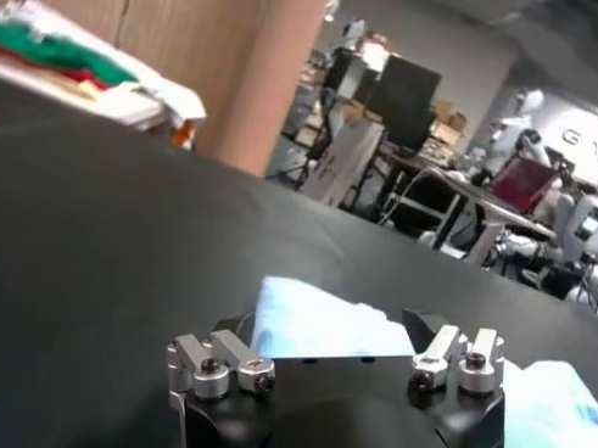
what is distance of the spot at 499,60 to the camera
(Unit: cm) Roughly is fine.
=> Around 578 centimetres.
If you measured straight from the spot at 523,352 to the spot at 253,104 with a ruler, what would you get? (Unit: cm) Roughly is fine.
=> Around 144 centimetres.
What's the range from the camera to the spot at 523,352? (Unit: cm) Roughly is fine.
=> Around 41 centimetres.
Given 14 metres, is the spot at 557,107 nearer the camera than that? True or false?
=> True.
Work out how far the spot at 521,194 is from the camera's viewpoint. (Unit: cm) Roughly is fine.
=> Around 176 centimetres.
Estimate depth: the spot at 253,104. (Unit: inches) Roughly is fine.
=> Around 64 inches.
